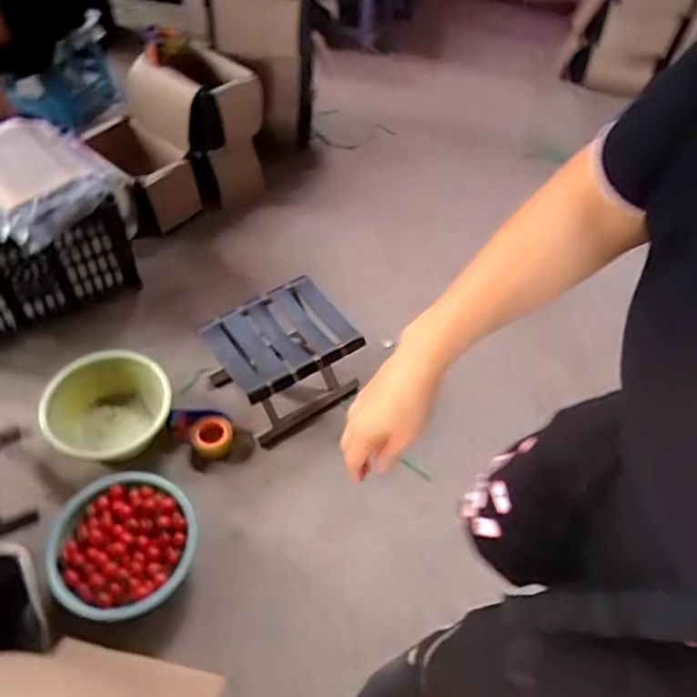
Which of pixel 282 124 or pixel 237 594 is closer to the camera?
pixel 237 594

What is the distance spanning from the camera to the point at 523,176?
2257mm

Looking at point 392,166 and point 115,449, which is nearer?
point 115,449

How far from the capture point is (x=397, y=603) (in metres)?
1.118

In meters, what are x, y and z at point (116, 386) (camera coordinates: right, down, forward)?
(-0.536, 0.087, 1.341)

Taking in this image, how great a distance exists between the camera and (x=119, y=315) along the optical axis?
1.555m

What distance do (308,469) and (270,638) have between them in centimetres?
35.4

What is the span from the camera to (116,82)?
7.118ft

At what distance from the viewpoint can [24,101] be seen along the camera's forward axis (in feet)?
6.186

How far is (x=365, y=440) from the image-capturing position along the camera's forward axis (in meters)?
0.524

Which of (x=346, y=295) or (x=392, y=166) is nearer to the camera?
(x=346, y=295)

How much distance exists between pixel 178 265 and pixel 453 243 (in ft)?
3.237

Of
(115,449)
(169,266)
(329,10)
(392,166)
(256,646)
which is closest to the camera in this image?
(256,646)

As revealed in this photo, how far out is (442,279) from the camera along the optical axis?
2.051 m

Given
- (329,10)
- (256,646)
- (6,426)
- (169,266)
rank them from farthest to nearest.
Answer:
(329,10), (169,266), (6,426), (256,646)

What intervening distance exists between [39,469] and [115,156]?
0.909 m

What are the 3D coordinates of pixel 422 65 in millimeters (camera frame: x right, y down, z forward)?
(325, -1244, 2553)

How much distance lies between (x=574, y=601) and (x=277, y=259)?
4.772ft

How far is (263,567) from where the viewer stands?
1150mm

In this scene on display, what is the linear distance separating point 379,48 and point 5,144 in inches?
66.86

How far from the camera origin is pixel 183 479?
125.9 centimetres

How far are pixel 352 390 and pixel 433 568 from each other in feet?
1.491

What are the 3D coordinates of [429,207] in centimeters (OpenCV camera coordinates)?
(29.2, -50.9, 210.8)
